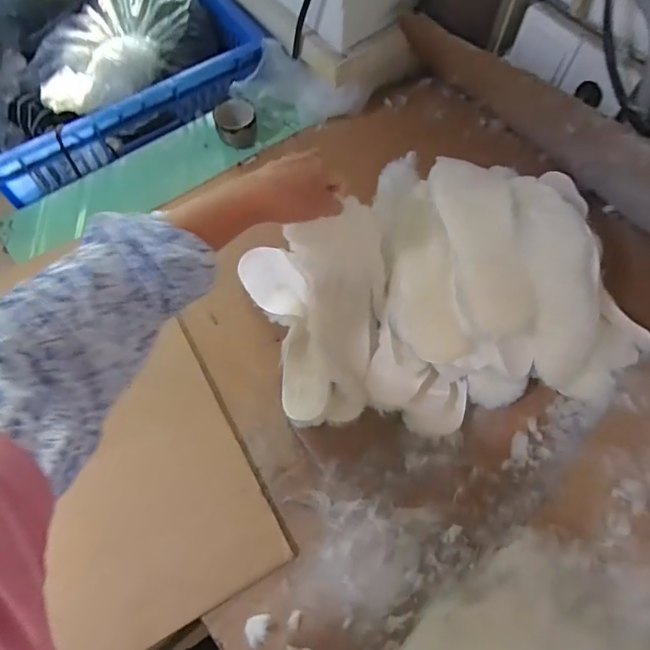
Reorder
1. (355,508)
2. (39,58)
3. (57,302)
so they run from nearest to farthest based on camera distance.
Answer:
(57,302)
(355,508)
(39,58)

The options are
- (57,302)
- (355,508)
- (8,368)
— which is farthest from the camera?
(355,508)

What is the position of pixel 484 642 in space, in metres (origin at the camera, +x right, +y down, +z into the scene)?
(0.143, 0.284, 0.420)

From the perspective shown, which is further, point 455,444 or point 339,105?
point 339,105

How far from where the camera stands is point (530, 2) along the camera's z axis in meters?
0.641

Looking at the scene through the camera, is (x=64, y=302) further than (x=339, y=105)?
No

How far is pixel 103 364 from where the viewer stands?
321 millimetres

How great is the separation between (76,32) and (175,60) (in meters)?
0.177

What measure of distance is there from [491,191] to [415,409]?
0.875ft

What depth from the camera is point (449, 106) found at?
791 mm

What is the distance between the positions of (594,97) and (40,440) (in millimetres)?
709

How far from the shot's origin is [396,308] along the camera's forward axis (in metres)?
0.524

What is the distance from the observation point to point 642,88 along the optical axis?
1.869 ft

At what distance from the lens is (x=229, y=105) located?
0.734 m

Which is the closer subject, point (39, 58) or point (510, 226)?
point (510, 226)

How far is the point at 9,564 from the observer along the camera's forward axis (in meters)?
0.199

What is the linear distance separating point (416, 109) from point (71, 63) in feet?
1.894

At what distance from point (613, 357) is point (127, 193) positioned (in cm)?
70.2

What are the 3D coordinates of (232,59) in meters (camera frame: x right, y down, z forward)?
(-0.145, -0.413, 0.749)

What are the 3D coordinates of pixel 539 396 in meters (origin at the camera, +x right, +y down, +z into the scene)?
(0.255, 0.085, 0.564)

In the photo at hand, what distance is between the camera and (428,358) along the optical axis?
51.2cm

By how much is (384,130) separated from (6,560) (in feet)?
2.359

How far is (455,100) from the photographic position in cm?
80.1
